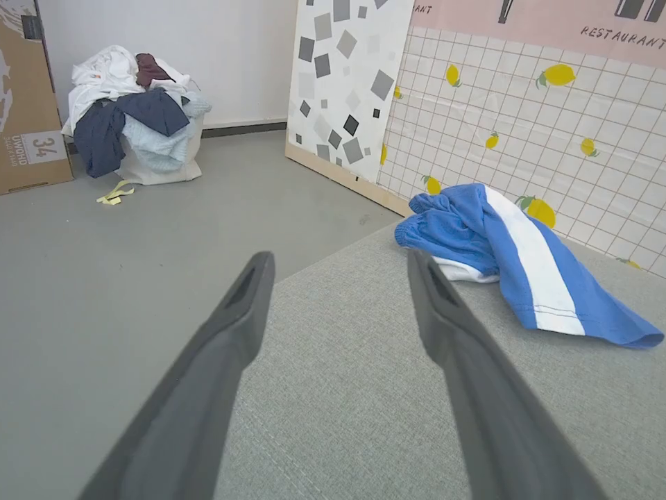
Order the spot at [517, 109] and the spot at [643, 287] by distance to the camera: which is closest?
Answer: the spot at [643, 287]
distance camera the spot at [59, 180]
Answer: about 118.0 centimetres
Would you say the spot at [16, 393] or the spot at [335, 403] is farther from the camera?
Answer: the spot at [16, 393]
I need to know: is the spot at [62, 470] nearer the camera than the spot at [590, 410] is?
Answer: no
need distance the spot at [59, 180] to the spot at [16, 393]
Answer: about 90.0 centimetres
